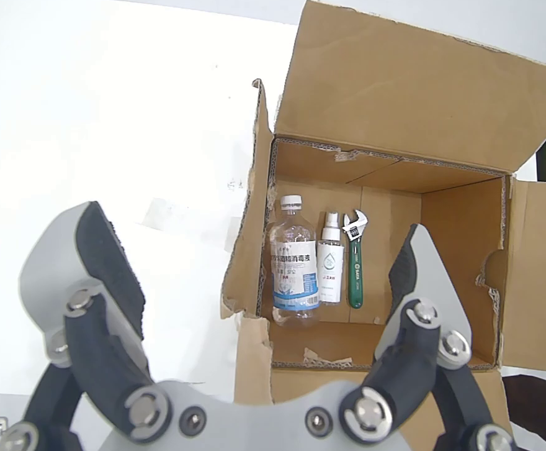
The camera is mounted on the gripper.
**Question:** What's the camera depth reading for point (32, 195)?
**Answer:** 15.6 inches.

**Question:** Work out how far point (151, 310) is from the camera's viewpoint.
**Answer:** 16.7 inches.

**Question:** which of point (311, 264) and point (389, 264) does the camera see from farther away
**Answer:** Point (389, 264).

